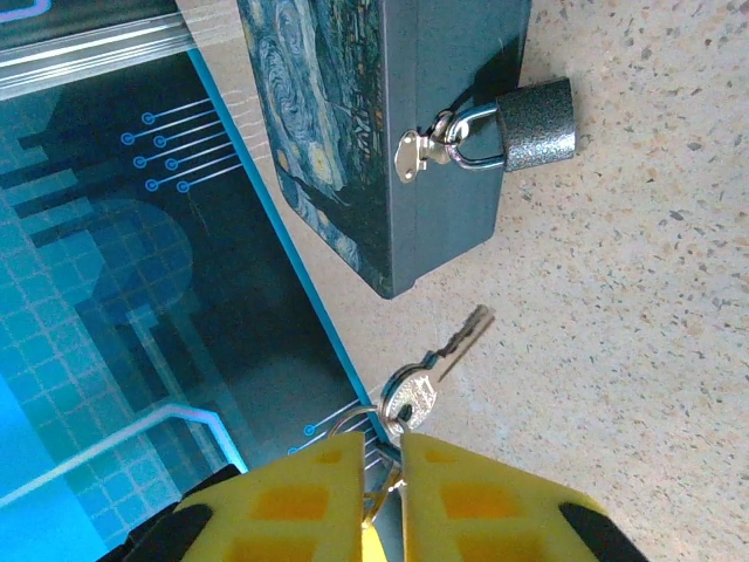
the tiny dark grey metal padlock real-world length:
0.050 m.
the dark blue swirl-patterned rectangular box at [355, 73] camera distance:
0.169 m.
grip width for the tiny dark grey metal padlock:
0.030 m.
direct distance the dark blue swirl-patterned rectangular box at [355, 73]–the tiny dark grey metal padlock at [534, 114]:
0.071 m.
